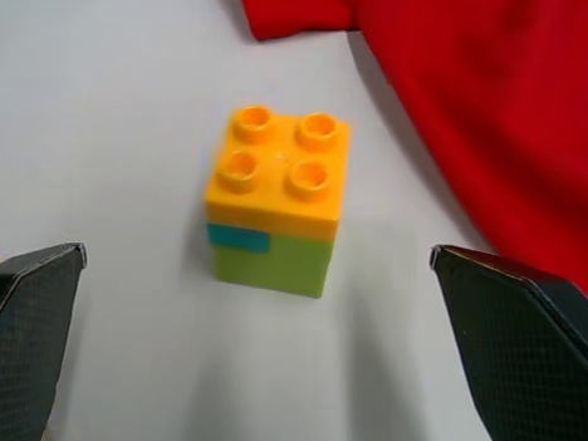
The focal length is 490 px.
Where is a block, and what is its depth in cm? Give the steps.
Location: (277, 209)
Edges: (217, 164), (343, 179)
Apparent size = √((343 − 217)² + (179 − 164)²) = 127 px
Real size ≈ 2.9 cm
Distance = focal length × real size ÷ apparent size = 490 × 2.9 ÷ 127 = 11.2 cm
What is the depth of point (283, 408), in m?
0.11
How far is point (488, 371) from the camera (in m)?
0.08
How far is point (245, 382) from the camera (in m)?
0.12
